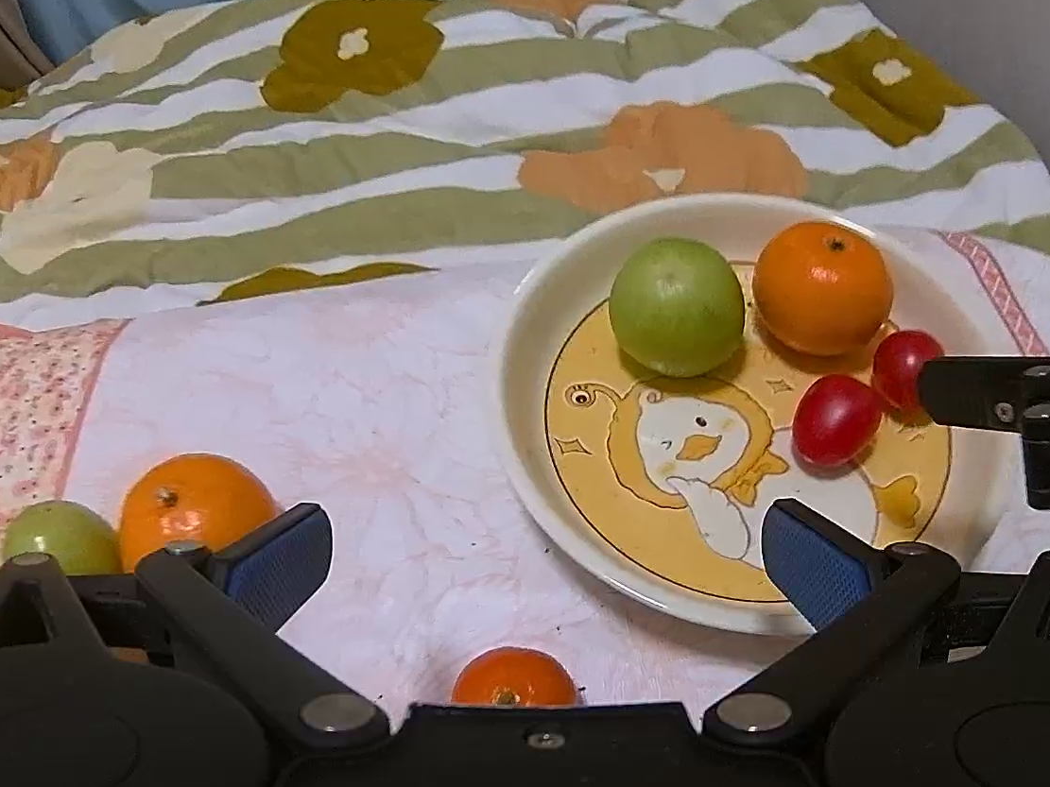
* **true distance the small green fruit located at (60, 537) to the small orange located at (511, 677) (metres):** 0.160
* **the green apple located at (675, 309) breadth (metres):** 0.052
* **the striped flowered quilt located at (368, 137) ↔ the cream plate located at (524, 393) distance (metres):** 0.569
